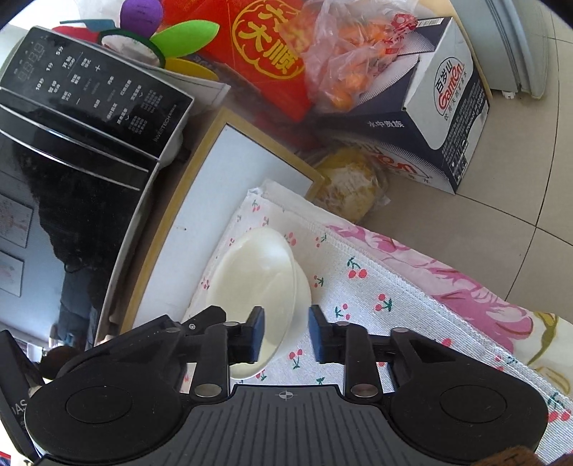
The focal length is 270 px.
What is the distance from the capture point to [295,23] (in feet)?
1.126

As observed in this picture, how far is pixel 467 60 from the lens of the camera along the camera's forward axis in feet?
0.985

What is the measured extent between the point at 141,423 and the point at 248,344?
0.055m

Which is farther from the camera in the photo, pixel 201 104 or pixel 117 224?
pixel 201 104

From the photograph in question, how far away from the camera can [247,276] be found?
0.662 ft

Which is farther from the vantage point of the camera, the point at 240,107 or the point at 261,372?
the point at 240,107

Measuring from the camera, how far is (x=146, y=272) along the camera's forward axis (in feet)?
1.089

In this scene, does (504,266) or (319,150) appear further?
(319,150)

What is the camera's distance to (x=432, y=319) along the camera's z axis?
4.95 inches

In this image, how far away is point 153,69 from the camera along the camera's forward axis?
0.707 feet

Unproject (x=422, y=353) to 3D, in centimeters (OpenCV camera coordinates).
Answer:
(4.4, 3.4, 7.4)

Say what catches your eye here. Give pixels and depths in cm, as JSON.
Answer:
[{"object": "red box", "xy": [258, 50], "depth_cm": 36.0}, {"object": "cloth", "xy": [358, 298], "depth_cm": 16.7}, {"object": "boxed carton", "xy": [444, 118], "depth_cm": 32.9}]

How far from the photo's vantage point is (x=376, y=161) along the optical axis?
1.733ft

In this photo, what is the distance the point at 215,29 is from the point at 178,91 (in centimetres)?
10.5

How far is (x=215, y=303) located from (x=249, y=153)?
219 millimetres

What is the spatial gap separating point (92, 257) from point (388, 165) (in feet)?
1.786

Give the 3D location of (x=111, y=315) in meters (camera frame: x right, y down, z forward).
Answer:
(-0.281, 0.107, 0.353)

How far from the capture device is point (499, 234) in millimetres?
356
